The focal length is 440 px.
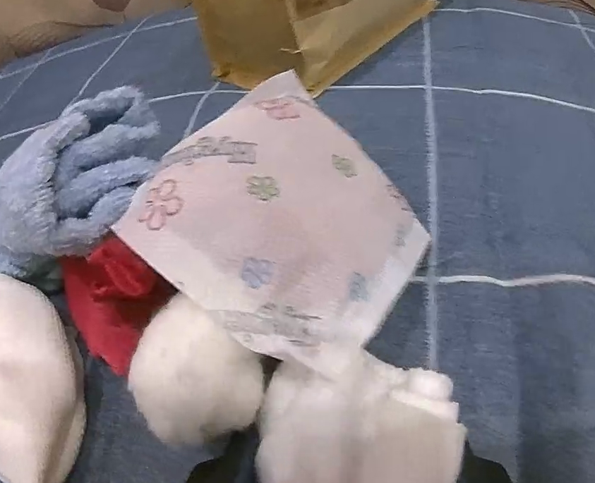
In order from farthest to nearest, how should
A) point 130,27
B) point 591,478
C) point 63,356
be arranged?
point 130,27
point 63,356
point 591,478

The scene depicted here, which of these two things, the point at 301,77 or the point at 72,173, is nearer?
the point at 72,173

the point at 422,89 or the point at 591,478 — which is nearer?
the point at 591,478

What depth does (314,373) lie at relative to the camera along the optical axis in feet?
0.318

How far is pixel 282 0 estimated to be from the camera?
0.182 meters

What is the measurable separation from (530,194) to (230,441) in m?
0.147

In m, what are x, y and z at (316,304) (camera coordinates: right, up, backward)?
(0.005, -0.016, -0.107)

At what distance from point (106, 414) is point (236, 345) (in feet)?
0.238

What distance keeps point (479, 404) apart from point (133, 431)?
112 mm

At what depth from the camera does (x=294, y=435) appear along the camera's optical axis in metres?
0.088

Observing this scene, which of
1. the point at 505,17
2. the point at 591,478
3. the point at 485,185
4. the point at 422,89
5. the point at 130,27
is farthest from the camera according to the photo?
the point at 130,27

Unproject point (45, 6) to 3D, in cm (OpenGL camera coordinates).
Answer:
(-27.6, 26.5, -36.3)

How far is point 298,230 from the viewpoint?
11.2cm

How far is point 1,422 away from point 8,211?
6.4cm

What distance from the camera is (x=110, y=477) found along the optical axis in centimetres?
11.8

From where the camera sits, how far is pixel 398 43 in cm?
25.4

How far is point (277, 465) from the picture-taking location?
86 mm

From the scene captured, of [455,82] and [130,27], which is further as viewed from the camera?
[130,27]

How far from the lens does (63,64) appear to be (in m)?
0.348

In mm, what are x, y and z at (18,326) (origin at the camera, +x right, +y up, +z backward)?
(-101, -25, -130)

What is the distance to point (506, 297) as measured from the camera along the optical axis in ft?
0.441

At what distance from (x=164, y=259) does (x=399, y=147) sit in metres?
0.124

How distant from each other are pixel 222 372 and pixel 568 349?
10.8cm
